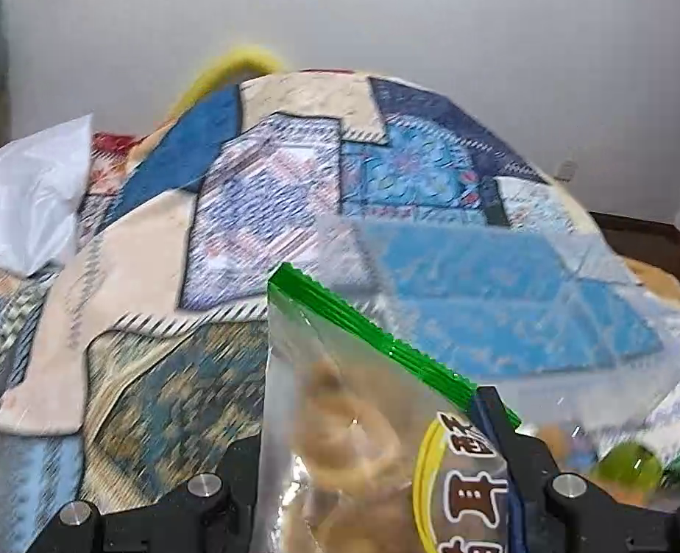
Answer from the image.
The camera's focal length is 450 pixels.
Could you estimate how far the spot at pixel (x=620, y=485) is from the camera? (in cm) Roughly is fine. 22 centimeters
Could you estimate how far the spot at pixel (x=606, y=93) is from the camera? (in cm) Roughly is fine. 145 centimeters
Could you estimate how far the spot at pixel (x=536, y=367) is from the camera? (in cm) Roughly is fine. 33 centimeters
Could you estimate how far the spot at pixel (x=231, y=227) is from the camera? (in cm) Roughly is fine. 47 centimeters
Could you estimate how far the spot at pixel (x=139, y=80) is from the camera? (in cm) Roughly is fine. 129 centimeters
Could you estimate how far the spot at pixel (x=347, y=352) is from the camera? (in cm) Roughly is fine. 11 centimeters
